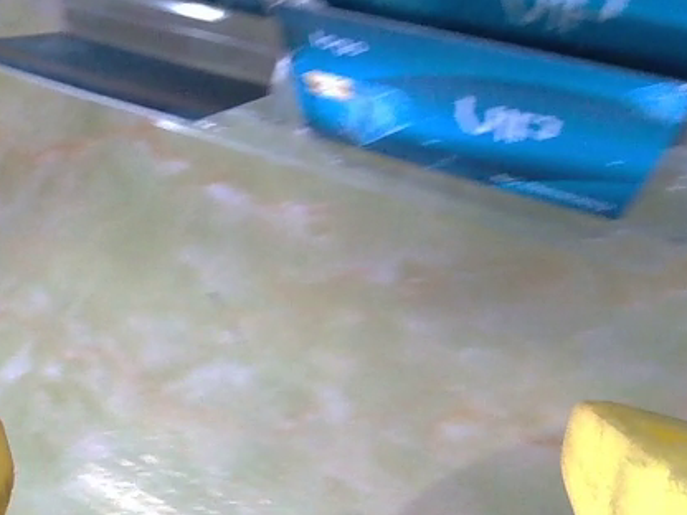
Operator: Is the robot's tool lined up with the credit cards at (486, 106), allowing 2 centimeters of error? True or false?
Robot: False
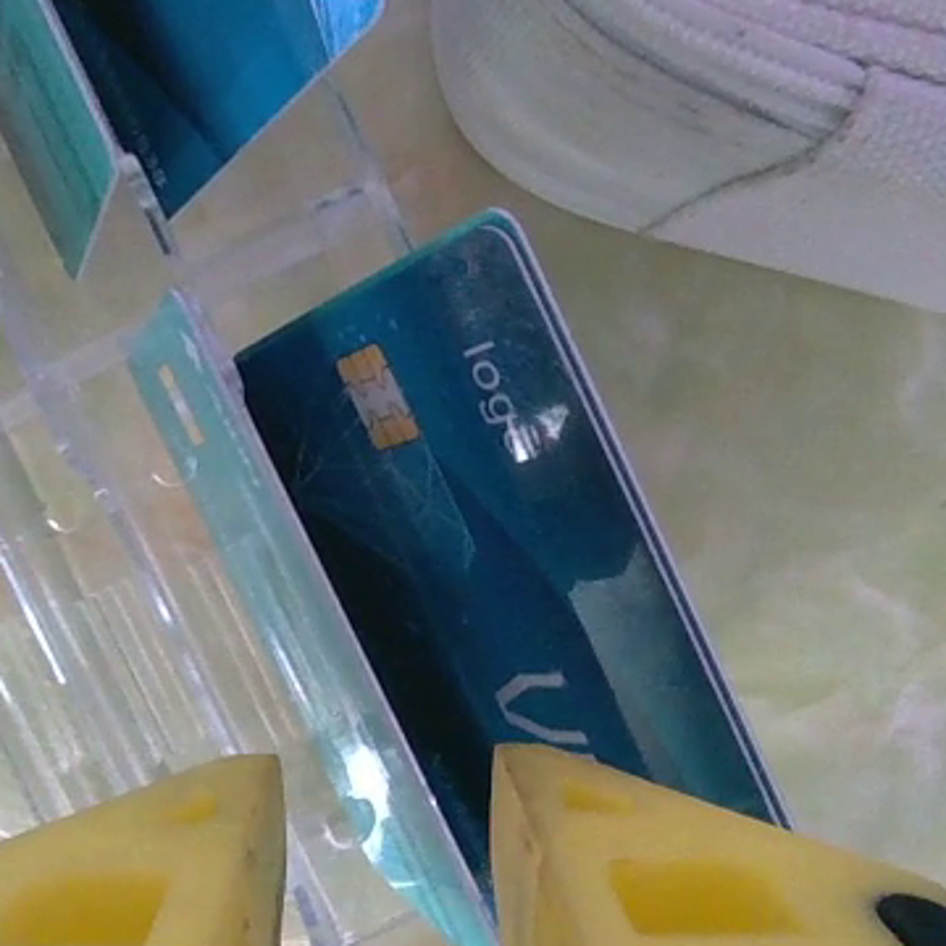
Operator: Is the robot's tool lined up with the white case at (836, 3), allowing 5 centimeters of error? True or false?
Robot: False
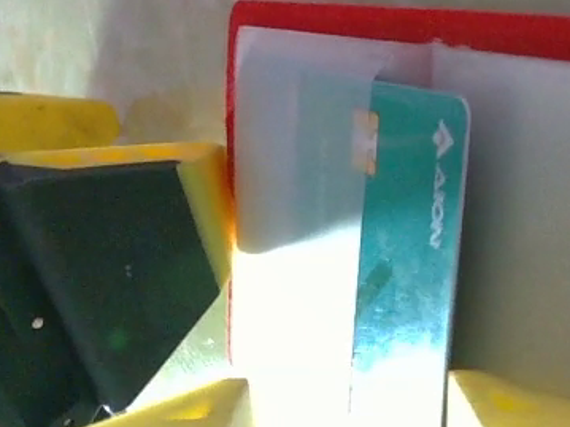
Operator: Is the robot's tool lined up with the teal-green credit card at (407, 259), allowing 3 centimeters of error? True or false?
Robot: True
